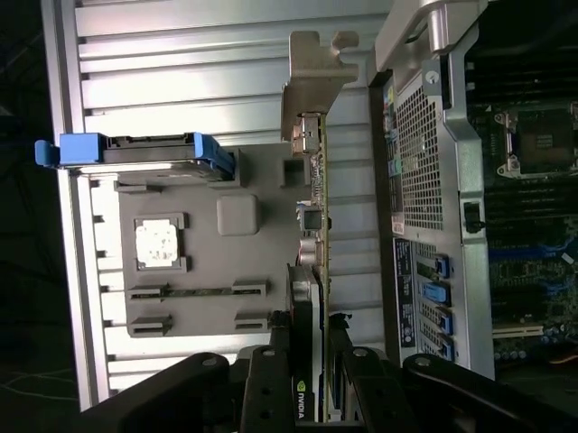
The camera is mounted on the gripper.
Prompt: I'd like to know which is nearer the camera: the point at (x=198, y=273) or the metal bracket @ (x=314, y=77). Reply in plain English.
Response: The metal bracket @ (x=314, y=77), I think.

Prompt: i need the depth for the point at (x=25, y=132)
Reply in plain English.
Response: I'd say 121.4 cm.

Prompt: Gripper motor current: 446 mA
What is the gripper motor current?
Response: The gripper motor current is 446 mA.

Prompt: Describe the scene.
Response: A black gripper holds a graphics card edge-on above a ridged, silvery surface. Below it is a grey fixture holding a few parts, including a dark one with blue ends. To the right are a metal computer chassis with a perforated panel and a dark circuit board.

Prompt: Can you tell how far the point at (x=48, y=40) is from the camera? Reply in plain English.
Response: About 39.1 cm.

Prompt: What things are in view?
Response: In view are a graphics card, a black gripper, a grey fixture, a part with blue ends, a square chip-like part, a metal computer chassis and a circuit board.

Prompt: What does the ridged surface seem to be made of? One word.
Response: Metal

